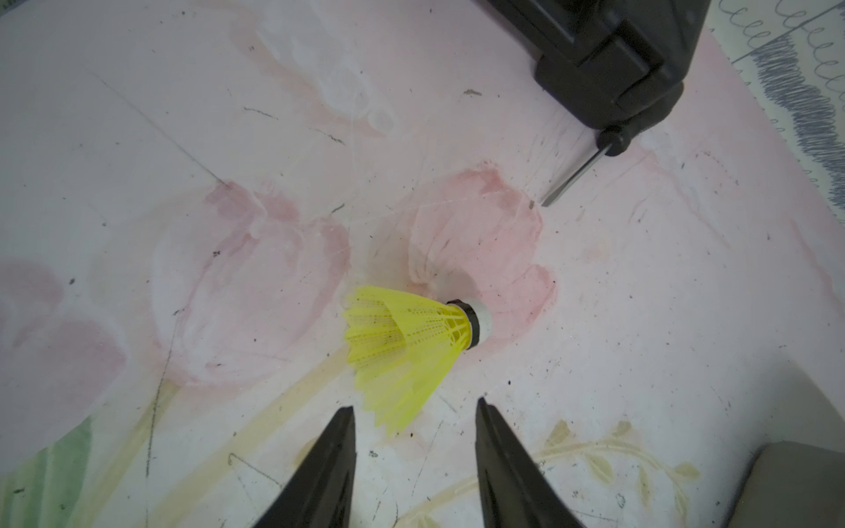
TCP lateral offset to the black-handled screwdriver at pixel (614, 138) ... 14.7 cm right
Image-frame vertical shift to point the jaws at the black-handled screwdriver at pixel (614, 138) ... Up
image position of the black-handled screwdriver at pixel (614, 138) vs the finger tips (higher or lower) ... Higher
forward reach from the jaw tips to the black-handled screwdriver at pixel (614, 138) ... 17.0 cm
